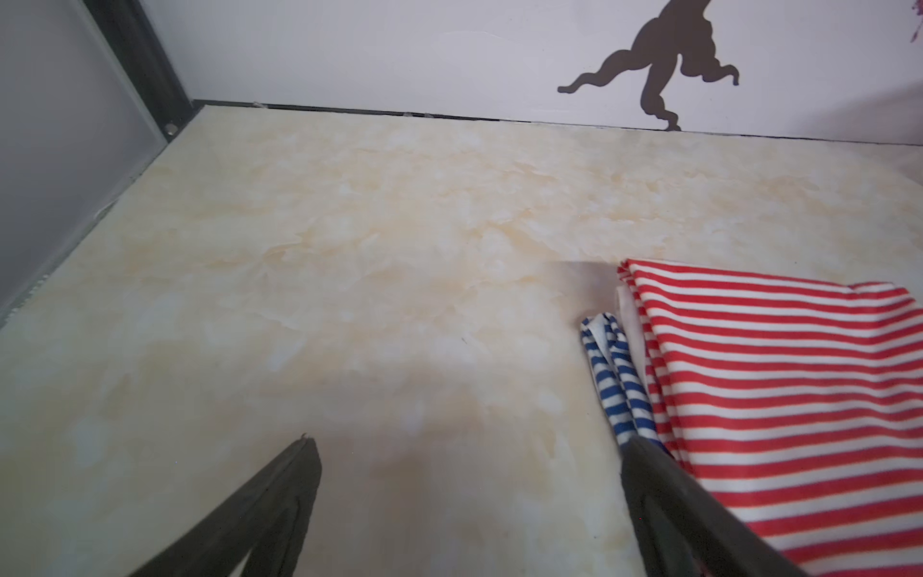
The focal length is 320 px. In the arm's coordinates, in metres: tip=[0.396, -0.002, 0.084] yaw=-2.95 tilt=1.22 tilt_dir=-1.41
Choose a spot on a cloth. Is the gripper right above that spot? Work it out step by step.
Cloth: pixel (783, 375)
Where the gripper would land: (449, 514)
Offset right in the image ≈ 0.179 m
Offset up in the image ≈ 0.054 m
Image right, in the arm's axes = (cos(yaw), sin(yaw)) = (cos(-2.95), sin(-2.95)) = (-0.982, -0.190)
Image up, in the arm's axes = (-sin(yaw), cos(yaw)) = (0.190, -0.982)
Move = offset right · image right + offset up · image up = 0.179 · (-0.982, -0.190) + 0.054 · (0.190, -0.982) = (-0.166, -0.087) m
Goal = tip + move = (0.396, -0.002) + (-0.166, -0.087) = (0.230, -0.089) m
Length of the move = √((-0.166)² + (-0.087)²) = 0.187 m
Lined up (within 0.02 m)? 0.187 ≥ 0.02, so no
